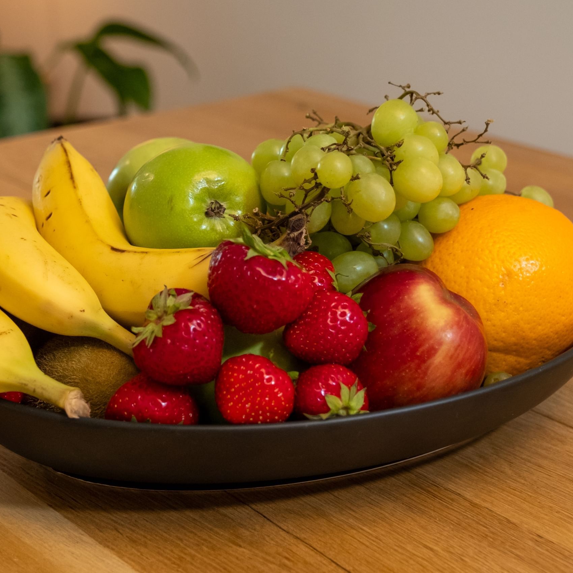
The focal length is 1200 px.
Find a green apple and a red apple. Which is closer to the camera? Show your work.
Green apple: pixel (189, 197), depth ≈ 67.4 cm
Red apple: pixel (418, 339), depth ≈ 59.8 cm
Compare the depths: 59.8 < 67.4
Closer to the camera: red apple
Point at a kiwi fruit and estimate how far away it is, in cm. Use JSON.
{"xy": [85, 369], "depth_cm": 60.7}
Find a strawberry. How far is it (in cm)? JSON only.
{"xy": [256, 284], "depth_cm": 57.1}
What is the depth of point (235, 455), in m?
0.559
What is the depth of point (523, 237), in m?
0.659
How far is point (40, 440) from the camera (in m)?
0.574
